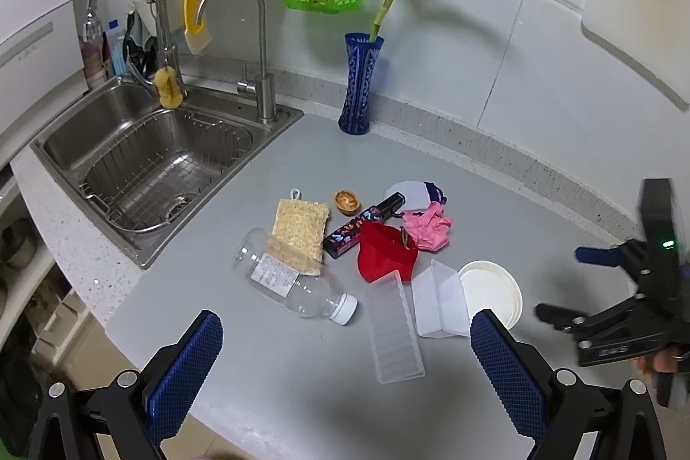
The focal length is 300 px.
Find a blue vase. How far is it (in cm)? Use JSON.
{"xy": [361, 53], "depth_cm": 38.5}
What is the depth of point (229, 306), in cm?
30.0
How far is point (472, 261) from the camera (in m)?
0.369
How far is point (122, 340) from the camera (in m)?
0.251
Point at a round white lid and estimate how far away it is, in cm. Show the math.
Position in the image: (345, 309)
Edge pixels: (336, 323), (353, 295)
Size in the image = sqrt((353 - 336)**2 + (323 - 295)**2) = 33 px
Physical size ~ 3.2 cm
Distance = focal length * physical size / size in the image = 300 * 3.2 / 33 = 29.1 cm
